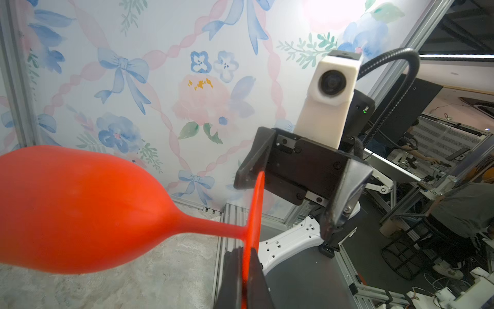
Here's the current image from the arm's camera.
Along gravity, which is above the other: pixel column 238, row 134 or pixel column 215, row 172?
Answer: pixel column 238, row 134
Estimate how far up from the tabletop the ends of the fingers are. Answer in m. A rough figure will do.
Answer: 0.42 m
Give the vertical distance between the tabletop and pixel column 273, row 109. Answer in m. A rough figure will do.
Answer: 0.41 m
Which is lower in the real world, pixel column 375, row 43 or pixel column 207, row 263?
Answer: pixel column 207, row 263
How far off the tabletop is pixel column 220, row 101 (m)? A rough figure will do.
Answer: 0.37 m
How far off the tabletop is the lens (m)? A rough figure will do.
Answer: 0.51 m
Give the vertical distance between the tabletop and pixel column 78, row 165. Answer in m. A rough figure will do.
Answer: 0.42 m
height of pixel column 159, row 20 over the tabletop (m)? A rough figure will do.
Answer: 0.50 m
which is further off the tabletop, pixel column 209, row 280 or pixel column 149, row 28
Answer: pixel column 149, row 28
